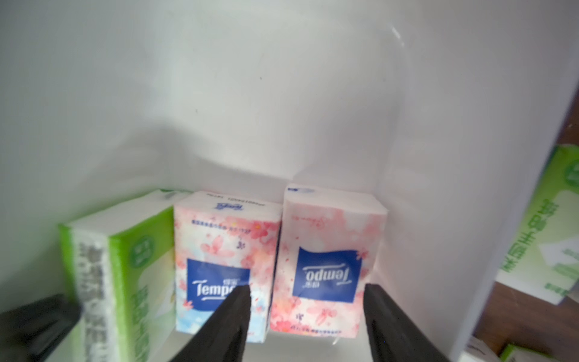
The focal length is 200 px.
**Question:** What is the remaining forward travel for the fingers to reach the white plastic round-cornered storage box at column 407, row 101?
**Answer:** 62 millimetres

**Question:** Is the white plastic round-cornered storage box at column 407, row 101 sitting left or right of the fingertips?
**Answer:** right

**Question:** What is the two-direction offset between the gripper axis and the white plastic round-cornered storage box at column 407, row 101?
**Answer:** right 59 millimetres, then up 75 millimetres

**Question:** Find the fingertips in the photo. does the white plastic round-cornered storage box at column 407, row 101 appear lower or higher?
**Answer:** higher

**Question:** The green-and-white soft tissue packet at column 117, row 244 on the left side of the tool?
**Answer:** yep

